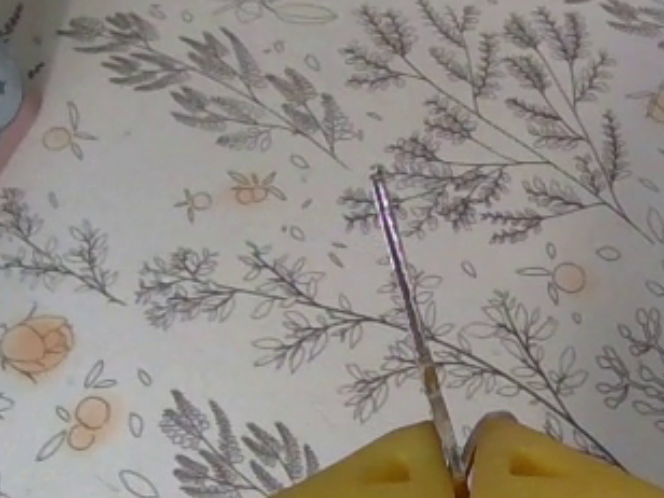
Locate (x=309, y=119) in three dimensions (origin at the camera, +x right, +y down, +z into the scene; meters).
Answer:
(-0.007, -0.040, 0.262)

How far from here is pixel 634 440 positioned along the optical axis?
0.691 feet

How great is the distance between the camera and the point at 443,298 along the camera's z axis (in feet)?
0.764

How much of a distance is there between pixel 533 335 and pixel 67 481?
0.123m

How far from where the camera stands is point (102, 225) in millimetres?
254

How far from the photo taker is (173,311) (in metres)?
0.241

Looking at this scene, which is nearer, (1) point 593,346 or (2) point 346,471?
(2) point 346,471

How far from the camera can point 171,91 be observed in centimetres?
27.2

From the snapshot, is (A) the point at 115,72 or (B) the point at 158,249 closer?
(B) the point at 158,249

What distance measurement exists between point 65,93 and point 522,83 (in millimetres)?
145

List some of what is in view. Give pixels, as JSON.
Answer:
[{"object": "key", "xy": [410, 315]}]

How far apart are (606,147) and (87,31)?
0.174 m

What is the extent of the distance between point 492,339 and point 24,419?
122 mm

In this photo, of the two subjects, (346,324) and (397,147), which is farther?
(397,147)

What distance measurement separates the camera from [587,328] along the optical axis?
0.224m

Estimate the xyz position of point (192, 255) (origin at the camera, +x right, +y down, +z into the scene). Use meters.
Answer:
(-0.038, 0.001, 0.247)

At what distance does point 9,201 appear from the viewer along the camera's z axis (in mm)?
262

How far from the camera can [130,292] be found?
24.5 centimetres
